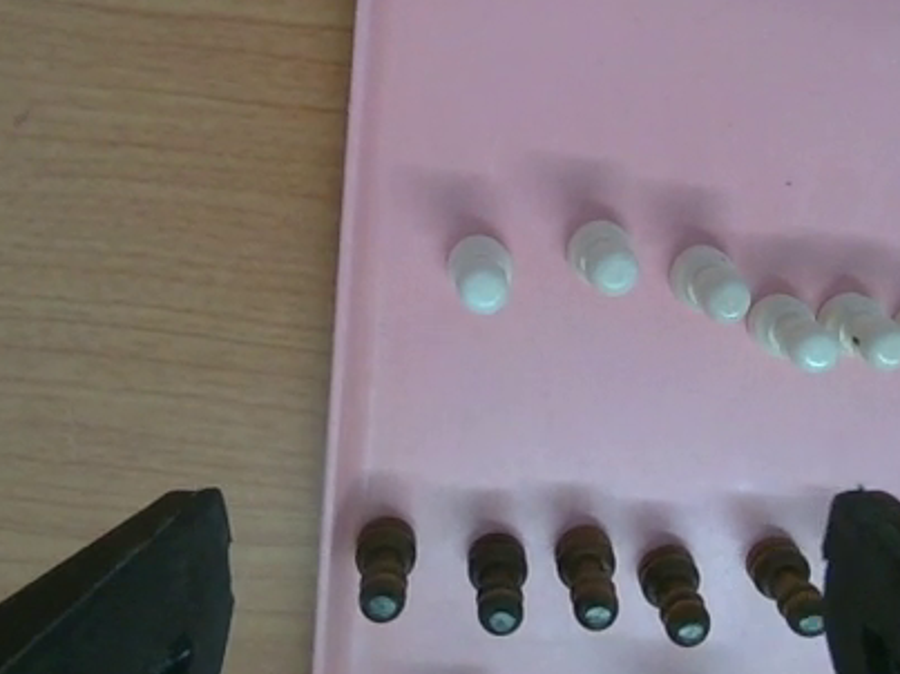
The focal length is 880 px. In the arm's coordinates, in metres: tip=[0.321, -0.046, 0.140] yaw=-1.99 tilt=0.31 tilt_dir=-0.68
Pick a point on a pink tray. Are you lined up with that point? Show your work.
Pink tray: at (881, 92)
Spot straight below the gripper: (494, 323)
Offset right in the picture ≈ 0.098 m
Offset up in the picture ≈ 0.050 m
Picture right, in the arm's axes = (cos(yaw), sin(yaw)) = (cos(-1.99), sin(-1.99)) = (-0.407, -0.913)
Picture up, in the arm's axes = (-sin(yaw), cos(yaw)) = (0.913, -0.407)
Move = offset right × picture right + offset up × picture up = 0.098 × (-0.407, -0.913) + 0.050 × (0.913, -0.407) = (0.006, -0.110) m
Goal = tip + move = (0.321, -0.046) + (0.006, -0.110) = (0.327, -0.156) m
Distance to move = √(0.006² + (-0.110)²) = 0.110 m
Lined up (within 0.02 m)? 0.110 ≥ 0.02, so no
